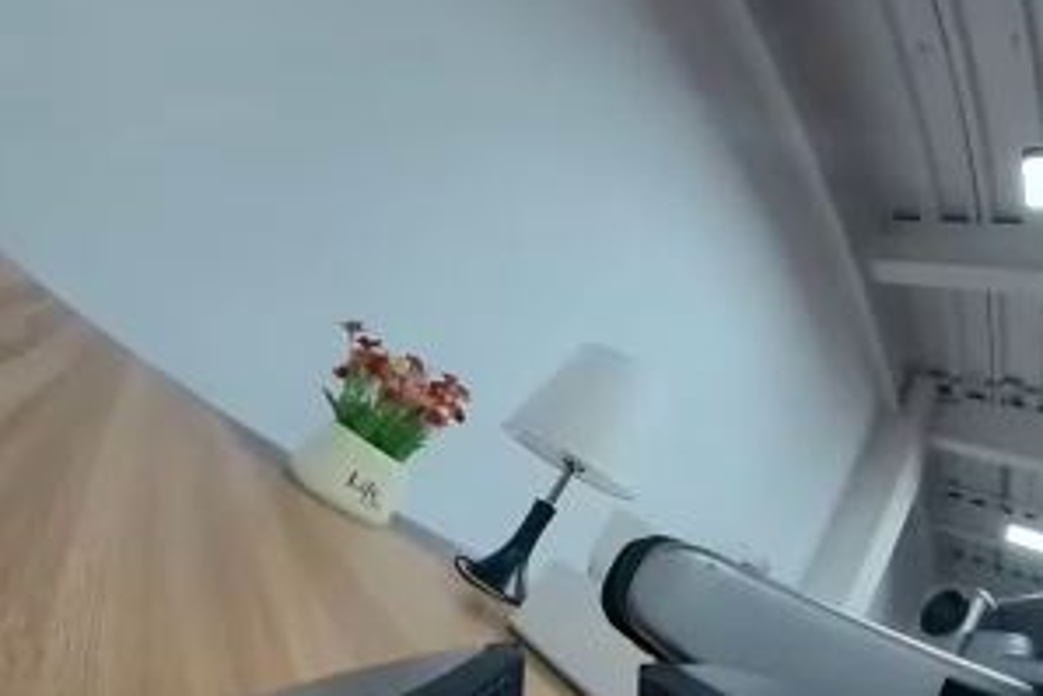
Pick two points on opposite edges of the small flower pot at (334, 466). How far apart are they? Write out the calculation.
Real span ≈ 12.3 cm
Opposite edges: (302, 445), (398, 503)
Span in the image = √((398 - 302)² + (503 - 445)²) = 112 px
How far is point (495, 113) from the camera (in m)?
1.187
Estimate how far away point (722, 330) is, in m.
1.832
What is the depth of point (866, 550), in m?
2.583
